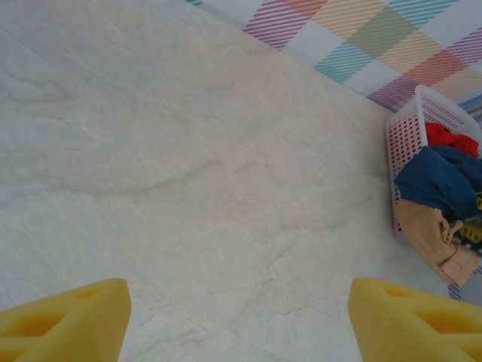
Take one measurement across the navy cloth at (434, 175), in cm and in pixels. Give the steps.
Physical size ≈ 12.9 cm
Edge pixels: (408, 162), (475, 196)
Size in the image = sqrt((475 - 408)^2 + (196 - 162)^2) = 75 px
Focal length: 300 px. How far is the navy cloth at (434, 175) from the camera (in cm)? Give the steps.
Distance = focal length * physical size / size in the image = 300 * 12.9 / 75 = 51.6 cm
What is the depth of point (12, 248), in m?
0.28
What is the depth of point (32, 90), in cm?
33.2
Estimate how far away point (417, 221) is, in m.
0.51
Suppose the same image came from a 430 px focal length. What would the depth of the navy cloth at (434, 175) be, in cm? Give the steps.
Distance = focal length * physical size / size in the image = 430 * 12.9 / 75 = 74.0 cm
